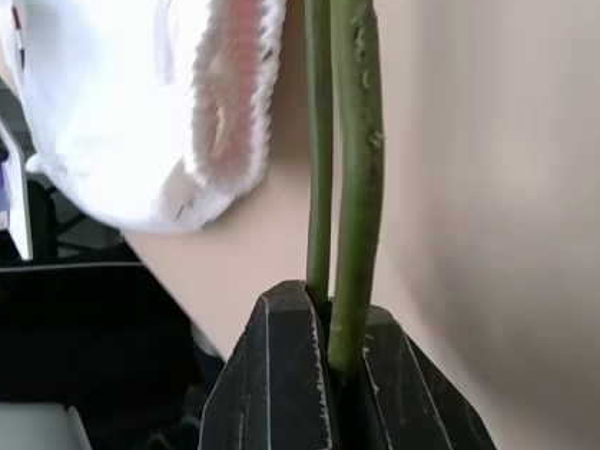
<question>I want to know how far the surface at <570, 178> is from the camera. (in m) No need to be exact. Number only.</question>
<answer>0.10</answer>
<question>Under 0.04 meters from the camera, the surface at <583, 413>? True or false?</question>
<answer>False.</answer>
